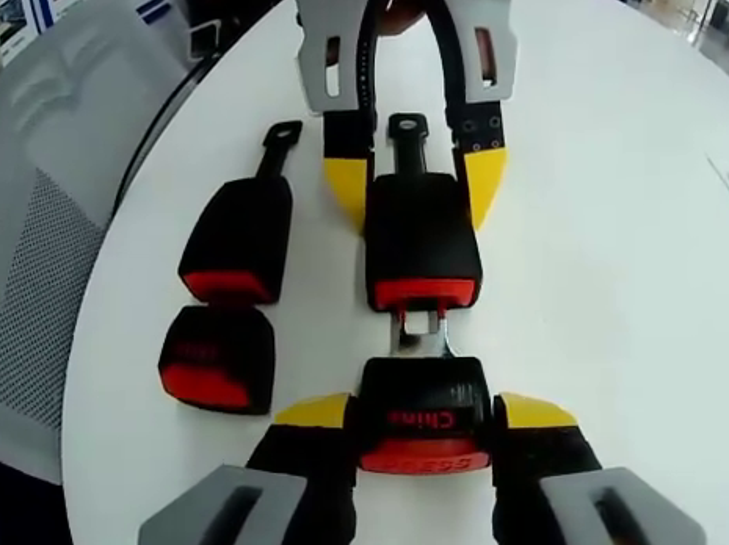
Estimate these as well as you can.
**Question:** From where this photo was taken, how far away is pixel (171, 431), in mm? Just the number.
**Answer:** 138

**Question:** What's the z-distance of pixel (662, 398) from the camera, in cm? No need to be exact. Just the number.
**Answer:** 12

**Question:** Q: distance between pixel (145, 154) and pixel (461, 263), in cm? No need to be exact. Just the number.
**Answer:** 32

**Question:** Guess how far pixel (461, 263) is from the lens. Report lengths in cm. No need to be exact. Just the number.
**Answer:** 14

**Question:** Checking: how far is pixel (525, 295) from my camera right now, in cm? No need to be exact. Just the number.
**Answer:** 16

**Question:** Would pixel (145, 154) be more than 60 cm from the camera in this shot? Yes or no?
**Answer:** no

